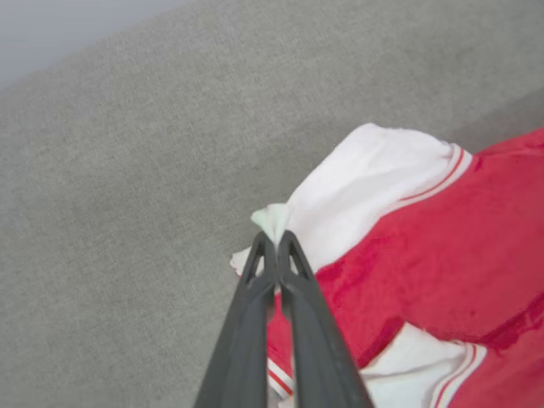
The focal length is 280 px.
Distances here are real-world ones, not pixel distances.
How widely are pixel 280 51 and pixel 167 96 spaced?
0.099 meters

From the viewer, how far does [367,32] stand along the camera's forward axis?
9.15 inches

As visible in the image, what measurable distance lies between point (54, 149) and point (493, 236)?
0.357 m

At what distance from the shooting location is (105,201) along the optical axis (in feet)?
0.710

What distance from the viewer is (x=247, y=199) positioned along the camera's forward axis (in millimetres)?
211

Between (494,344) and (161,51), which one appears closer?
(494,344)

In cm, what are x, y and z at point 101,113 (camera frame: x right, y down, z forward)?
(-13.9, -7.4, 23.0)

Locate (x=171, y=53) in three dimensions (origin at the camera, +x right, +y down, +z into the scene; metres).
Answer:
(-0.084, -0.126, 0.237)

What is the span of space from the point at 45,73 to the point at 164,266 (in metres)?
0.203

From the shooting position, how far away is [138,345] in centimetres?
20.1

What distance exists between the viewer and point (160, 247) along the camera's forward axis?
20.9 centimetres

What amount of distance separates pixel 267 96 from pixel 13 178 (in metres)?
0.218

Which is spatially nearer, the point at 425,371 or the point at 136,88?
the point at 425,371

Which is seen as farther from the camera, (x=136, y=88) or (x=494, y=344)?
(x=136, y=88)

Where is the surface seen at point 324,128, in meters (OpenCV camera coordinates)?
(0.042, -0.059, 0.217)

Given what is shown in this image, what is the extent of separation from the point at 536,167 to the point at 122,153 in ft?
1.088

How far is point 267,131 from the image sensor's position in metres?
0.219

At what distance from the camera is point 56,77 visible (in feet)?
0.792

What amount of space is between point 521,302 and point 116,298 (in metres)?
0.311

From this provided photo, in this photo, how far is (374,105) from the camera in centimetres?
22.0

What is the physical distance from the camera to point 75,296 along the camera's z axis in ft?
0.679
